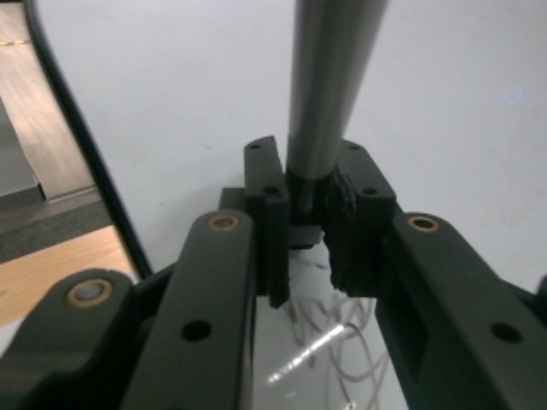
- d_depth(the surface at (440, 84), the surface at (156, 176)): 7.6 centimeters
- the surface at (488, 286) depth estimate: 6.2 centimeters
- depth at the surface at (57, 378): 4.6 centimeters
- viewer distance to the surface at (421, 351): 7.1 centimeters
